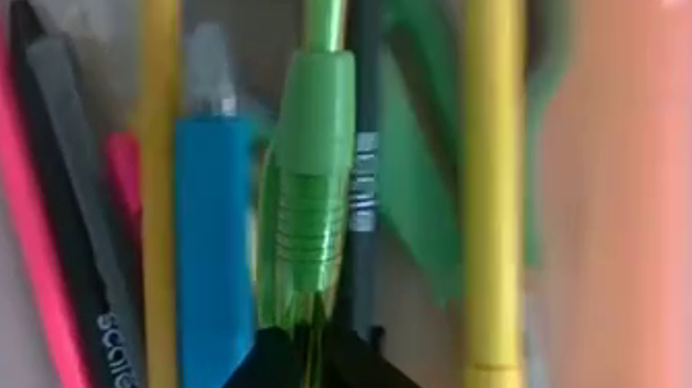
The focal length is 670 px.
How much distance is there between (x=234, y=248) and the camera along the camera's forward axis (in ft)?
0.38

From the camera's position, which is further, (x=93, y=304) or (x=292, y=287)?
(x=93, y=304)

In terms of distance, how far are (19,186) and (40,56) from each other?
0.084ft

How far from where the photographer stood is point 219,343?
0.392 ft

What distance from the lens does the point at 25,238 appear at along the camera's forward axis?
125 millimetres

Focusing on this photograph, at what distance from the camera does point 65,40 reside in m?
0.12

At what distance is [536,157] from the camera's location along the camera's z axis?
141 millimetres

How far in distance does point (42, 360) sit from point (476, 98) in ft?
0.34

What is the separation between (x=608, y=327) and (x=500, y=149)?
0.05 m

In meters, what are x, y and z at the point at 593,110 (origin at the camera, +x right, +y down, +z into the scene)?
(0.046, -0.015, 0.137)

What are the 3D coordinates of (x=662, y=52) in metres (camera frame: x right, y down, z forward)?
(0.052, -0.023, 0.123)

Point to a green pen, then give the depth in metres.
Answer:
(310, 157), 0.098 metres

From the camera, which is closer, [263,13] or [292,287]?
[292,287]

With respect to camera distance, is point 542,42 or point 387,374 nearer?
point 387,374

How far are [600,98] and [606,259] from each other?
3.6 cm

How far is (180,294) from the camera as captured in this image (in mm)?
119

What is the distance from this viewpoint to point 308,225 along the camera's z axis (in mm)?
100

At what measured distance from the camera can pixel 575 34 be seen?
0.13m
